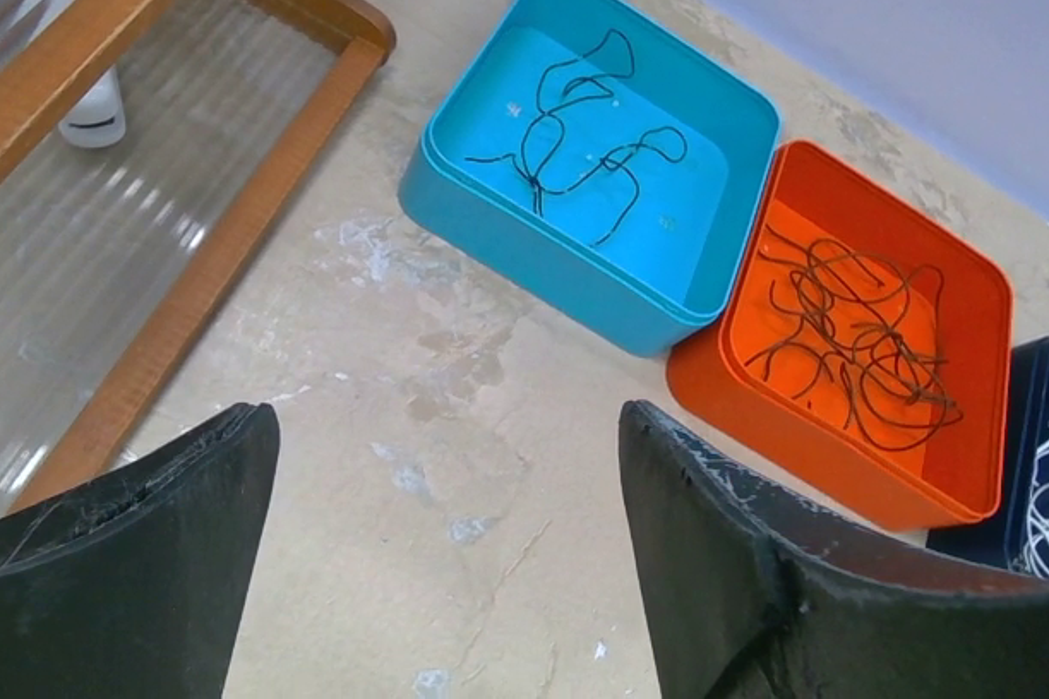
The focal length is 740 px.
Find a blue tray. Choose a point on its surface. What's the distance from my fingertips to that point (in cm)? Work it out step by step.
Where the fingertips would meet: pixel (445, 419), depth ~ 14.8 cm
Blue tray: pixel (552, 244), depth ~ 37.9 cm
Ahead = object depth - fingertip depth = 37.9 - 14.8 = 23.1 cm
Right of the fingertips ~ 4.3 cm
Down from the fingertips ~ -5.1 cm
Distance = sqrt(ahead**2 + right**2 + down**2) = sqrt(23.1**2 + 4.3**2 + (-5.1)**2) = 24.0 cm
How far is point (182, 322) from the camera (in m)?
0.334
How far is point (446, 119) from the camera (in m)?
0.427
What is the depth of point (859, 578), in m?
0.064
